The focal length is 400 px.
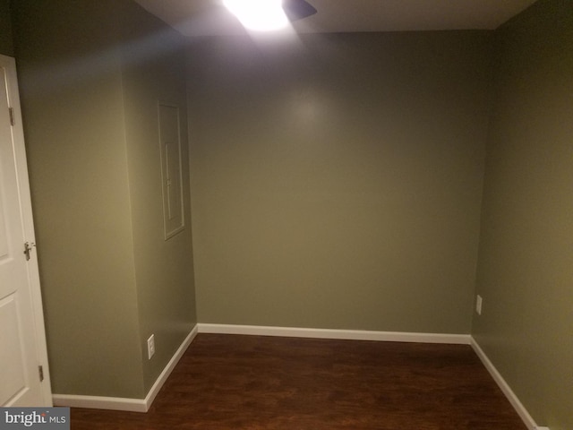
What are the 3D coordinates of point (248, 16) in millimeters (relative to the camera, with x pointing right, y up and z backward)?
(-213, 1112, -2256)

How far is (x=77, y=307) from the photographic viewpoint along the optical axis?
2.35 m

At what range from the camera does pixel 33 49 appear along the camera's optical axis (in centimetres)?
211

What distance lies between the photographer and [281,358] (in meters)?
2.96

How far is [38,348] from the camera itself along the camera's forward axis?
231cm

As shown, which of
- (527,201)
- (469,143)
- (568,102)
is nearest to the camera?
(568,102)

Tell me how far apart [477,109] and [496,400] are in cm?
193

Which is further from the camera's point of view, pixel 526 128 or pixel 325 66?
pixel 325 66

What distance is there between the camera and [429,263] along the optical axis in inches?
121

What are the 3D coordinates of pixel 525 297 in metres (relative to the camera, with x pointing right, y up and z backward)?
(1.36, -0.47, -2.30)

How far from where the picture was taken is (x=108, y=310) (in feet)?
7.63

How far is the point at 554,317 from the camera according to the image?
2.01 m

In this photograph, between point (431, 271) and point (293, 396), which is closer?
point (293, 396)

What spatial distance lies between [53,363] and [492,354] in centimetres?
283

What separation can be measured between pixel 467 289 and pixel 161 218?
7.60ft

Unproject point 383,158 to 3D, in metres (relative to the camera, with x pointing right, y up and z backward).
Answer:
(0.72, 0.42, -2.98)

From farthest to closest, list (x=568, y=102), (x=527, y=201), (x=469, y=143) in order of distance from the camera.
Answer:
(x=469, y=143) > (x=527, y=201) > (x=568, y=102)

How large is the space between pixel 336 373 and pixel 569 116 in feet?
6.72

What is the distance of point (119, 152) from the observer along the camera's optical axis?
2.14 meters

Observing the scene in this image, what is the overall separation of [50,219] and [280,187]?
5.08ft

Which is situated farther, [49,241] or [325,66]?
[325,66]

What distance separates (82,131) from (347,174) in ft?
5.86

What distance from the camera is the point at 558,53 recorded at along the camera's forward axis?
2.00m
